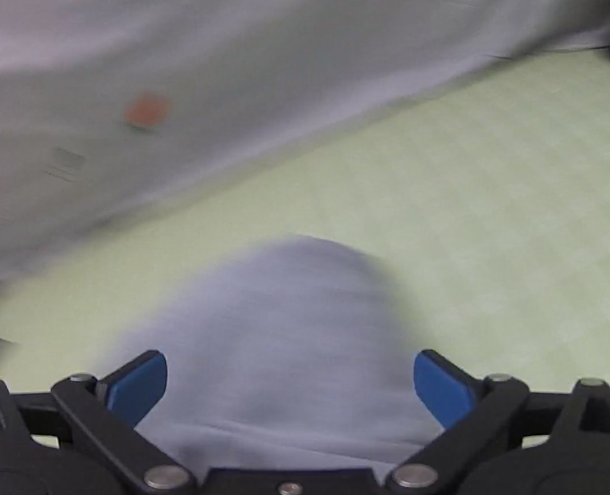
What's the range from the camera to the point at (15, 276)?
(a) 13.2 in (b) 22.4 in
(b)
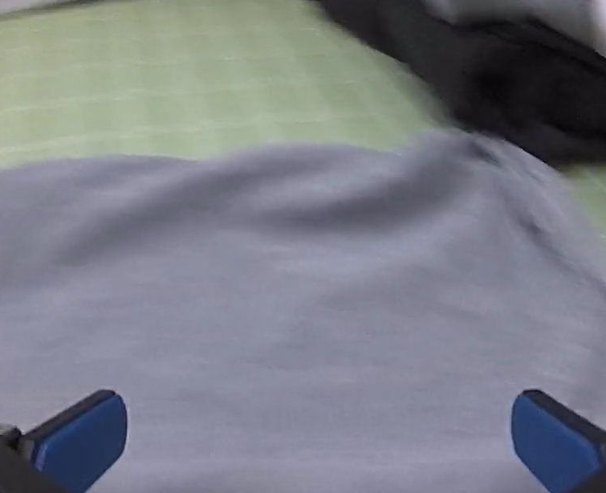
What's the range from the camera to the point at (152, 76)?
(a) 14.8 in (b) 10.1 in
(a)
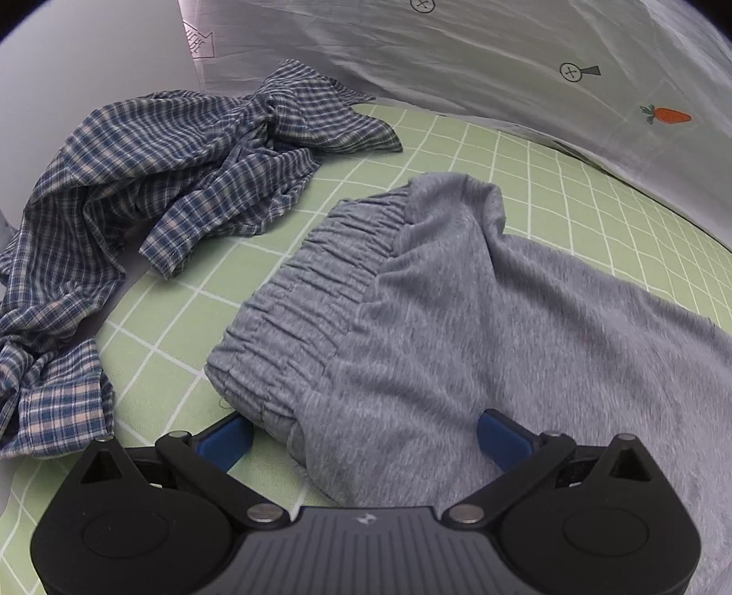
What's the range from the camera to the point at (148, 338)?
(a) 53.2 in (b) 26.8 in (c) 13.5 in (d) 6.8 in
(d)
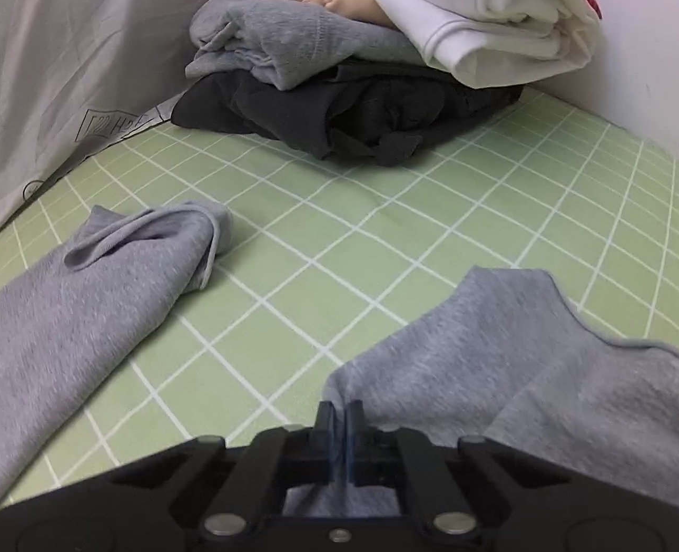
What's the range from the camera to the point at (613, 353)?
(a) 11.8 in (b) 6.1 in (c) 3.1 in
(b)
